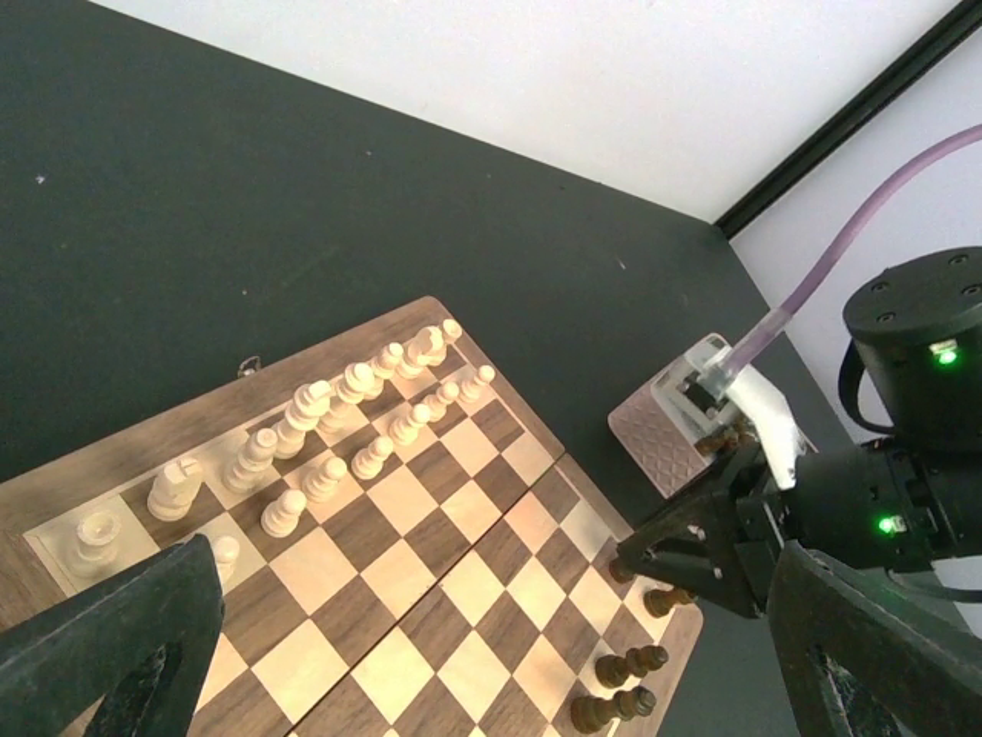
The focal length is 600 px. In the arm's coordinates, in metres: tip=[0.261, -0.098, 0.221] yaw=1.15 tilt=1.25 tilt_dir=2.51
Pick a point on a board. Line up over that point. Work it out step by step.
Board: at (322, 599)
Spot straight below the gripper: below the picture
Error right in the picture ≈ 0.026 m
Error up in the picture ≈ 0.064 m
Picture right, in the arm's axes = (cos(yaw), sin(yaw)) = (cos(1.15), sin(1.15)) = (0.408, 0.913)
Picture up, in the arm's axes = (-sin(yaw), cos(yaw)) = (-0.913, 0.408)
Move = error right * picture right + error up * picture up = 0.026 * (0.408, 0.913) + 0.064 * (-0.913, 0.408) = (-0.048, 0.050) m
Target = tip + move = (0.261, -0.098) + (-0.048, 0.050) = (0.213, -0.048) m
Length of the move = sqrt((-0.048)^2 + 0.050^2) = 0.069 m
Lined up before moving (within 0.02 m)? 0.069 >= 0.02, so no
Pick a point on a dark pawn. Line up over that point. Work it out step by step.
Dark pawn: at (646, 659)
Spot straight below the gripper: below the picture
Error right in the picture ≈ 0.187 m
Error up in the picture ≈ 0.059 m
Picture right, in the arm's axes = (cos(yaw), sin(yaw)) = (cos(1.15), sin(1.15)) = (0.408, 0.913)
Picture up, in the arm's axes = (-sin(yaw), cos(yaw)) = (-0.913, 0.408)
Move = error right * picture right + error up * picture up = 0.187 * (0.408, 0.913) + 0.059 * (-0.913, 0.408) = (0.022, 0.195) m
Target = tip + move = (0.261, -0.098) + (0.022, 0.195) = (0.283, 0.097) m
Length of the move = sqrt(0.022^2 + 0.195^2) = 0.196 m
Lined up before moving (within 0.02 m)? 0.196 >= 0.02, so no
